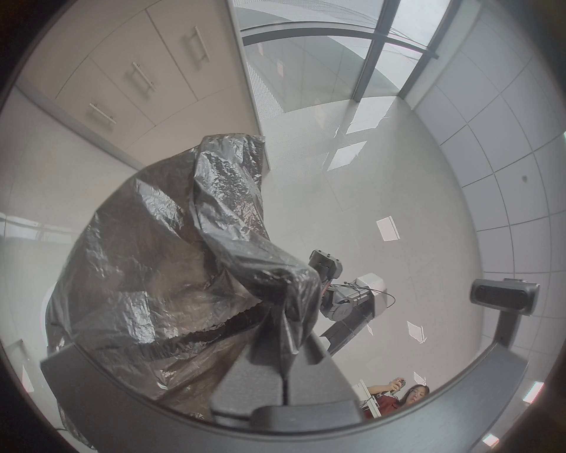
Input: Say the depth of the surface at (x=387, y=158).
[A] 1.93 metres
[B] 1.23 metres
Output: B
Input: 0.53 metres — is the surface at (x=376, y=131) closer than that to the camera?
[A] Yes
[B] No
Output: B
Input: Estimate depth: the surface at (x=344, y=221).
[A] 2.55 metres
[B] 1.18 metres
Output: B
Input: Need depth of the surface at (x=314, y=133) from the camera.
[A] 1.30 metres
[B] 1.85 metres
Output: A
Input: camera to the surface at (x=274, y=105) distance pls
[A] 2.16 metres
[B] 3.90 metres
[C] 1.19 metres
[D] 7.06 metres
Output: C
